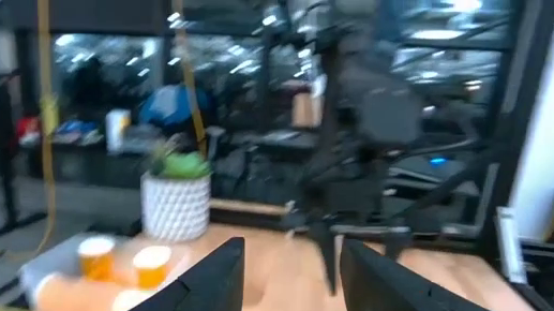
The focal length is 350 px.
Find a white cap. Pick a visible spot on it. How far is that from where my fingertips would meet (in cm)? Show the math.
Where the fingertips would meet: pixel (295, 255), depth ≈ 11.0 cm
White cap: pixel (151, 257), depth ≈ 48.1 cm
Ahead = object depth - fingertip depth = 48.1 - 11.0 = 37.1 cm
Right of the fingertips ≈ -16.6 cm
Down from the fingertips ≈ 6.8 cm
Total distance = √(ahead² + right² + down²) = √(37.1² + (-16.6)² + 6.8²) = 41.2 cm
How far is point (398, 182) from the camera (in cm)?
114.2
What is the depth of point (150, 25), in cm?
216.2
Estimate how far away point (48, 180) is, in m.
3.273
